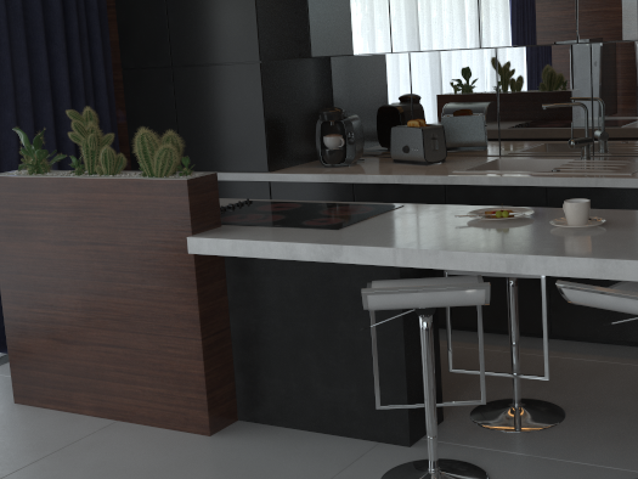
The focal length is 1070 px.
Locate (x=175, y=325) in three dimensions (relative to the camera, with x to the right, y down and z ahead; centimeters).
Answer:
(-53, 32, 400)

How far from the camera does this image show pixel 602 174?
465 cm

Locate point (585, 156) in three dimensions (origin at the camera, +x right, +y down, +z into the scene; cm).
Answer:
(128, -40, 513)

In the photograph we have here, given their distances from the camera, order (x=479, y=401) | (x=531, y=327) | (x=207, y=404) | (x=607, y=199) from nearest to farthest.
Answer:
(x=479, y=401), (x=207, y=404), (x=607, y=199), (x=531, y=327)

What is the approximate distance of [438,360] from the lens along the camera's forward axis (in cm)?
393

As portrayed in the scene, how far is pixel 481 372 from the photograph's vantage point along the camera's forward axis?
358cm

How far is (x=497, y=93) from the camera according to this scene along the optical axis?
5.48m

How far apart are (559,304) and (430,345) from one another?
1610 mm

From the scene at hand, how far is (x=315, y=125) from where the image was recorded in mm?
5862

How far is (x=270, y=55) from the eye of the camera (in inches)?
215

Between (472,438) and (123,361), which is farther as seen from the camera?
(123,361)

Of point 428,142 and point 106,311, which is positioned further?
point 428,142

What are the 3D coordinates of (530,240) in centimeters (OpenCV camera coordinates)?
(67, 0, 337)

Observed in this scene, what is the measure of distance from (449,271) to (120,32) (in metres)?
2.85

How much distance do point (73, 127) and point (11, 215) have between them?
52cm

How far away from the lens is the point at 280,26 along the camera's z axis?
5.54 metres

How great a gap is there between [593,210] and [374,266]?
82cm

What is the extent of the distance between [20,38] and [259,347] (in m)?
2.29

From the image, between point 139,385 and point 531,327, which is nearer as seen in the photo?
point 139,385

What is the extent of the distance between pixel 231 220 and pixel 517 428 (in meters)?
1.31

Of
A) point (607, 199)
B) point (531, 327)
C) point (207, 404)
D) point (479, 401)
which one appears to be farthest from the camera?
point (531, 327)

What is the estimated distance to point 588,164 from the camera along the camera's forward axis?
495 cm

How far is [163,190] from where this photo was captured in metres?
3.90
